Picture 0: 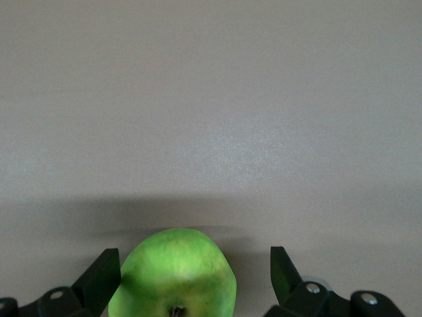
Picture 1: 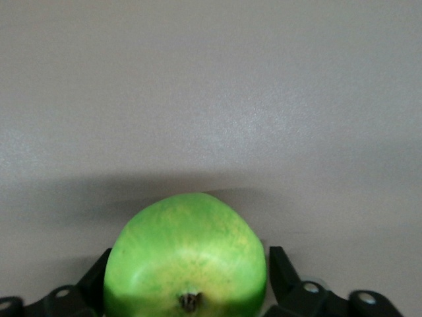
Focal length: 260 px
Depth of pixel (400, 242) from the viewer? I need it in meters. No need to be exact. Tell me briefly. 0.16 meters, roughly.
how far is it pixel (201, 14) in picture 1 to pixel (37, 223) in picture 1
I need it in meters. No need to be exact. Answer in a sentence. I'd say 0.17 meters.
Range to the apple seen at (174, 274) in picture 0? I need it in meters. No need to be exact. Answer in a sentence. That's 0.14 meters.
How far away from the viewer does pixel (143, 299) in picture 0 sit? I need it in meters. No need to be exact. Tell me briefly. Somewhere near 0.14 meters.
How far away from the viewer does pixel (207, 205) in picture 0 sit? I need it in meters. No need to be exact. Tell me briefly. Somewhere near 0.20 meters.
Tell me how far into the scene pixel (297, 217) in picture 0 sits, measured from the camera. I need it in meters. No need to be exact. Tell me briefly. About 0.21 meters.
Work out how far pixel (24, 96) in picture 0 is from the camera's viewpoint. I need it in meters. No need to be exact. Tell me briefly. Somewhere near 0.21 meters.
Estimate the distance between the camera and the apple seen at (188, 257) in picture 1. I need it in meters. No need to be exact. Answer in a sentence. It's 0.10 meters away.
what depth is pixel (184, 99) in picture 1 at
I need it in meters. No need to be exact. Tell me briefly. Roughly 0.16 meters.
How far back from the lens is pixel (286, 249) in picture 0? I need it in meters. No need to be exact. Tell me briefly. Estimated at 0.20 meters.
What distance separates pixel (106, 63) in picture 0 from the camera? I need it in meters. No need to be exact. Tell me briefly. 0.21 meters, roughly.
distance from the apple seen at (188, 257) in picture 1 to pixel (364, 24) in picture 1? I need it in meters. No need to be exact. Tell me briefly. About 0.18 meters, straight-line.
